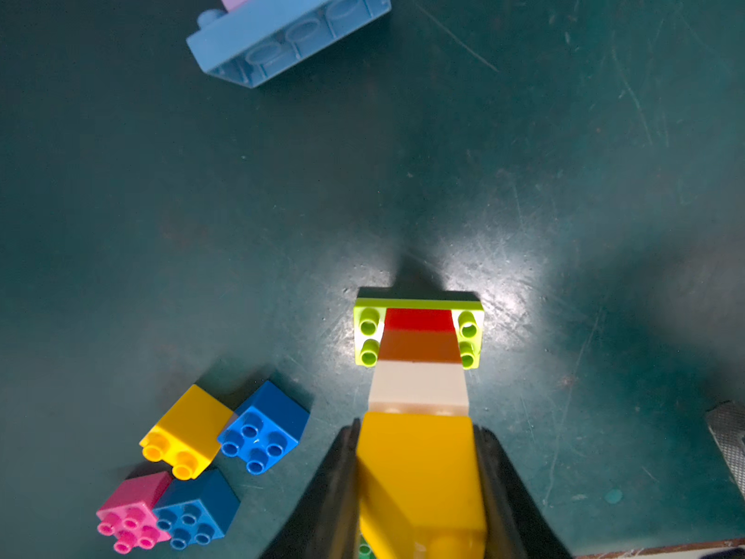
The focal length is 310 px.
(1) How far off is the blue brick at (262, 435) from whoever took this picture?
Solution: approximately 163 millimeters
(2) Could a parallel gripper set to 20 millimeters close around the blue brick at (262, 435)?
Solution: no
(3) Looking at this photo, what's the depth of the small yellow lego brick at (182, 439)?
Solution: approximately 155 millimeters
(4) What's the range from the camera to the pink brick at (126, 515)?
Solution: approximately 180 millimeters
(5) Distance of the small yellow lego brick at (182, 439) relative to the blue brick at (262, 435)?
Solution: approximately 37 millimeters
